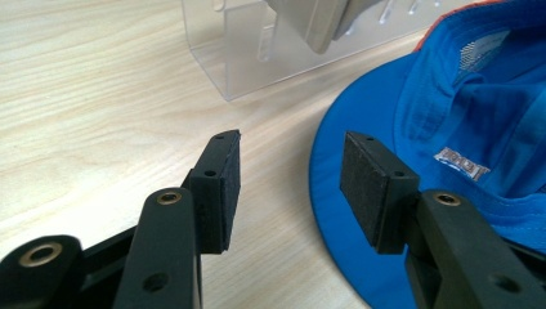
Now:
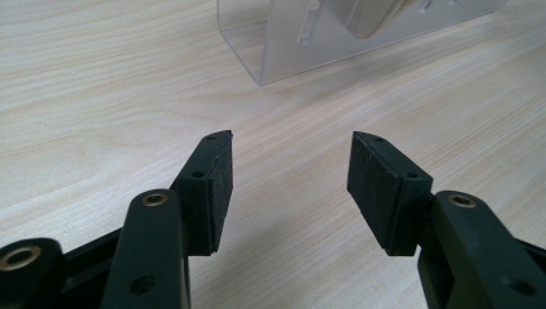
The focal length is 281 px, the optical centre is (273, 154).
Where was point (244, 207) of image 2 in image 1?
hidden
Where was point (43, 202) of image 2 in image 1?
[17, 222]
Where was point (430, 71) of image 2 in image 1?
hidden
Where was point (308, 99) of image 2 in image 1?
[274, 111]
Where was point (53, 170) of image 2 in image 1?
[28, 191]
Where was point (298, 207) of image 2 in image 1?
[261, 215]
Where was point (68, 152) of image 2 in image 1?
[43, 173]
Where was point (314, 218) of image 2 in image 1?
[277, 224]
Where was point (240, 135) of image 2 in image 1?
hidden
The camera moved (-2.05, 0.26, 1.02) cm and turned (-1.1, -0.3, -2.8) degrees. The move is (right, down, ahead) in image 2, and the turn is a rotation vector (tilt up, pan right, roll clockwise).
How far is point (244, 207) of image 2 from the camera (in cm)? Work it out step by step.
Same point in image 1: hidden, so can't triangulate
Depth ≈ 14.3 cm
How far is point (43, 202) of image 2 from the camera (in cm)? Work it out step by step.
Same point in image 1: (17, 222)
Lens distortion: small
Corrected for the turn = (17, 222) rotated by (1.1, 0.3, 2.8) degrees = (18, 204)
Shift in x = 18 − 43 = -25 px
Pixels from centre = 18 − 273 = -255 px
Depth = (focal length × move right − pixels from centre × move ahead) / shift = (281 × (-2.05) − (-255) × 1.02) / (-25) = (-576.05 − (-260.1)) / (-25) = -315.95 / (-25) = 12.6 cm
